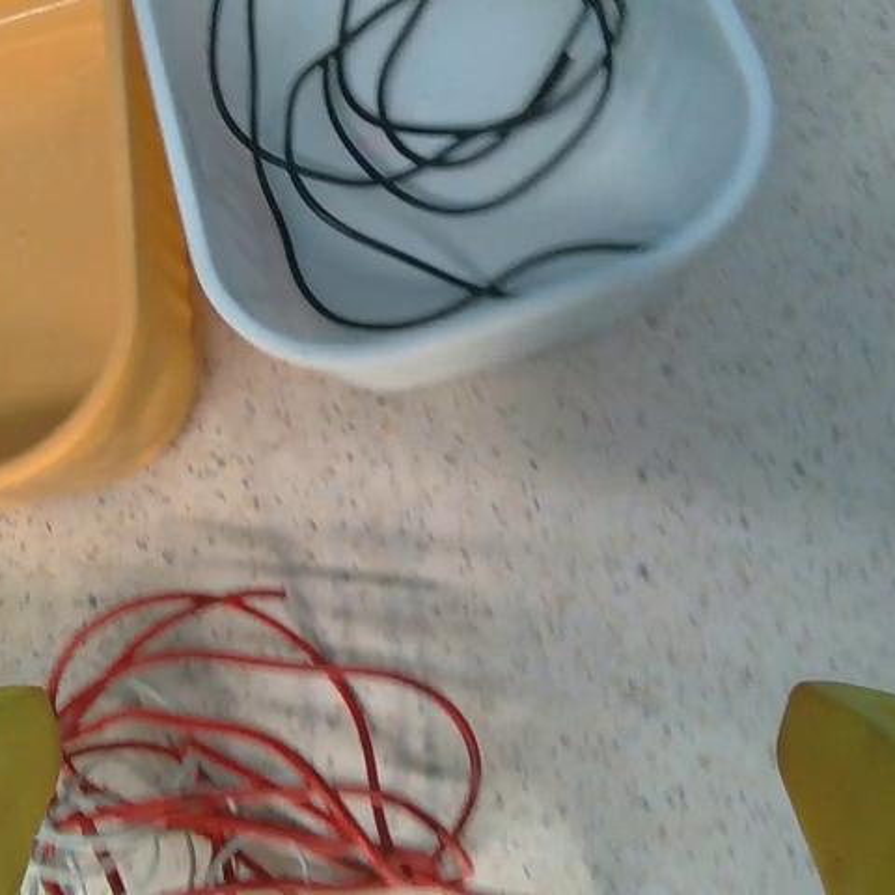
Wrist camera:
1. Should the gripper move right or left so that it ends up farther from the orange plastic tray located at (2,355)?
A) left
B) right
B
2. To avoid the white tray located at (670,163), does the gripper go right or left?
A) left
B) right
A
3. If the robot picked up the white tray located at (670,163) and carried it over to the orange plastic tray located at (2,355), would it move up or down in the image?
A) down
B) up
A
